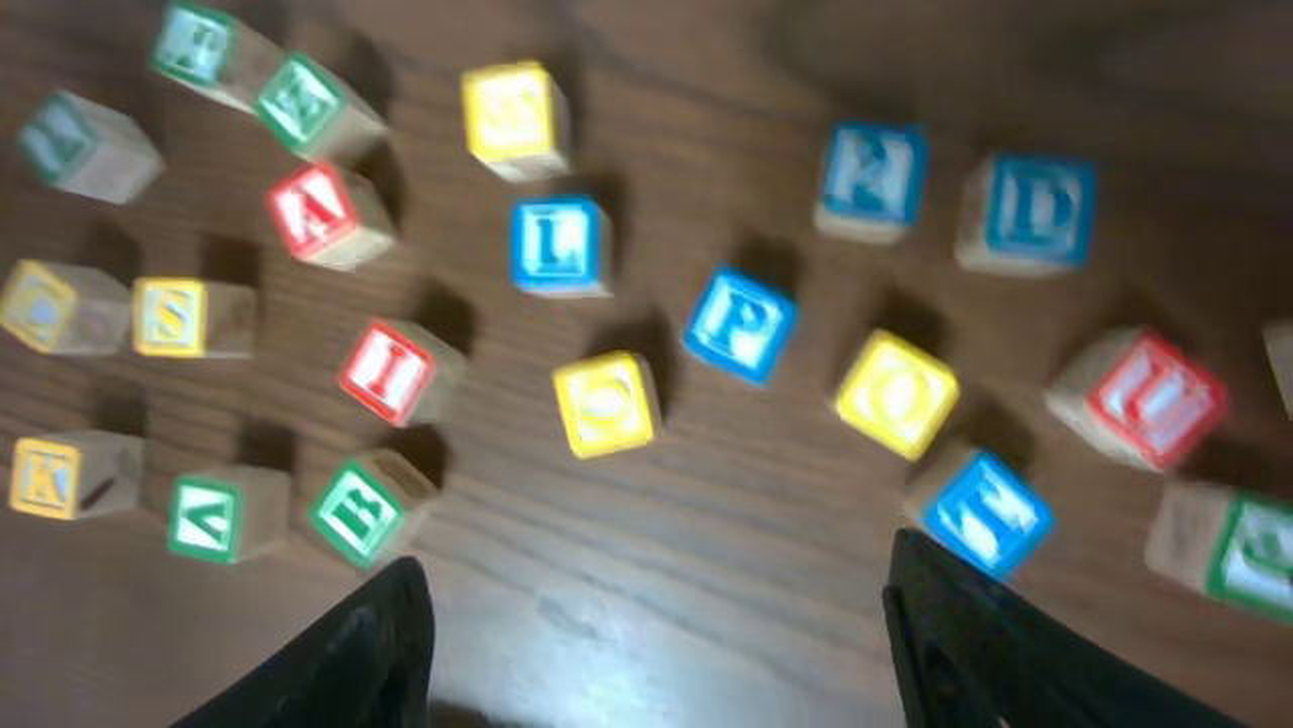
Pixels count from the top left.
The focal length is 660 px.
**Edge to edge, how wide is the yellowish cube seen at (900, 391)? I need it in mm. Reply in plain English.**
About 32 mm, judging by the image.

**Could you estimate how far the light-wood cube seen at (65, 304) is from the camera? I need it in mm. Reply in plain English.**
Depth: 266 mm.

